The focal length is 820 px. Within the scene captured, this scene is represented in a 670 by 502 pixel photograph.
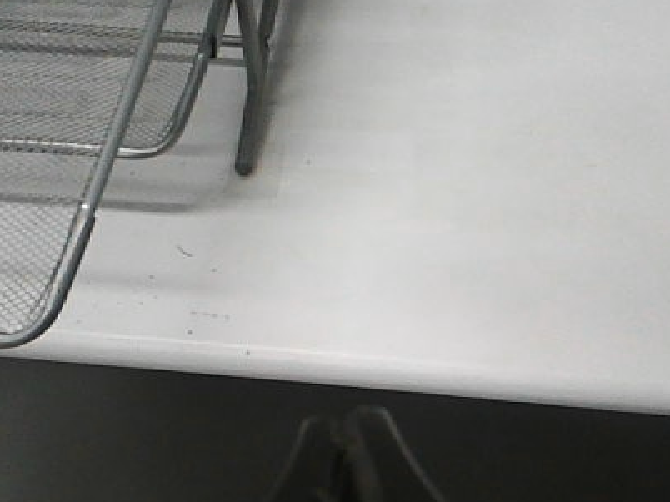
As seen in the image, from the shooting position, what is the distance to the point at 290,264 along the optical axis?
43.2 cm

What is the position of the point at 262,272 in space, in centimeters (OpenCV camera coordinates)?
(-3.8, 1.1, 43.0)

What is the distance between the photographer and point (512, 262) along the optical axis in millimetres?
425

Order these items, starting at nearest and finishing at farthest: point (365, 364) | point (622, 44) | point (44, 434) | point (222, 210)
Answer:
point (365, 364) < point (222, 210) < point (622, 44) < point (44, 434)

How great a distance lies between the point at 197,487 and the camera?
1.096 meters

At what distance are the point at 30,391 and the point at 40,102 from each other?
2.628ft

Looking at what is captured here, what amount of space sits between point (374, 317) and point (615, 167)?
0.163 m

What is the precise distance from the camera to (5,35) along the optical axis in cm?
53.0

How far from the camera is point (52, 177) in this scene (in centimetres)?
47.2

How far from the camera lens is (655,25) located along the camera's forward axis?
0.514 meters

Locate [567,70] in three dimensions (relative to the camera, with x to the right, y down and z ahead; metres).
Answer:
(0.140, -0.108, 0.497)

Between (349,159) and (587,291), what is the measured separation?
150mm

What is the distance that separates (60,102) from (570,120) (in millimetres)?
303

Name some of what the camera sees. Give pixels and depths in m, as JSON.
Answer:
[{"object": "tabletop", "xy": [562, 124], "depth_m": 0.474}]

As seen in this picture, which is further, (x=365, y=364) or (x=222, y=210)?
(x=222, y=210)

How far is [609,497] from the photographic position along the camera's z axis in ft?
3.304

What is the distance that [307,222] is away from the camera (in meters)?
0.446

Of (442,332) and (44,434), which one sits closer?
(442,332)
